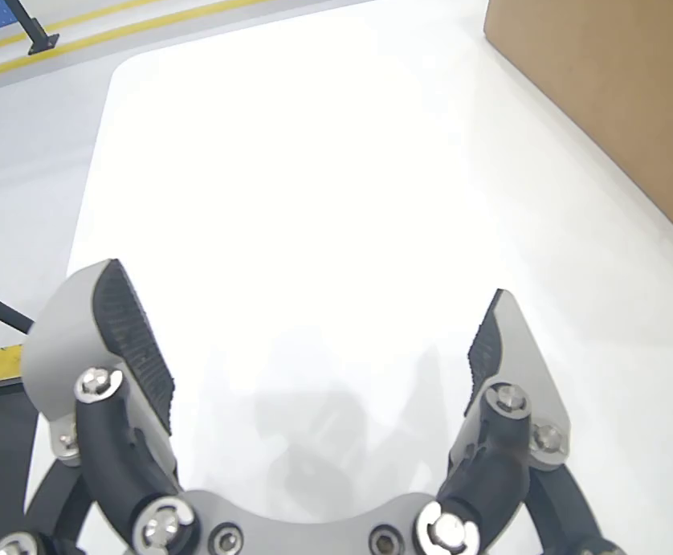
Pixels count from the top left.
How far is it from pixel (43, 254) over to pixel (273, 487)? (in inches) No need to be exact. Don't use digits. -> forty-seven inches
In the actual world, pixel (287, 483) is how far from pixel (151, 151)? (in inches) No need to be exact. Don't use digits. -> eleven inches
How much distance separates the camera from pixel (449, 304)? (in inches) No need to be exact. Don't use digits. -> eight inches
Tell me which of pixel (151, 151) and pixel (117, 277) is more distant from the lens. -> pixel (151, 151)
Let me know the depth of pixel (273, 487). (in inches) No need to be exact. Don't use digits. -> seven inches
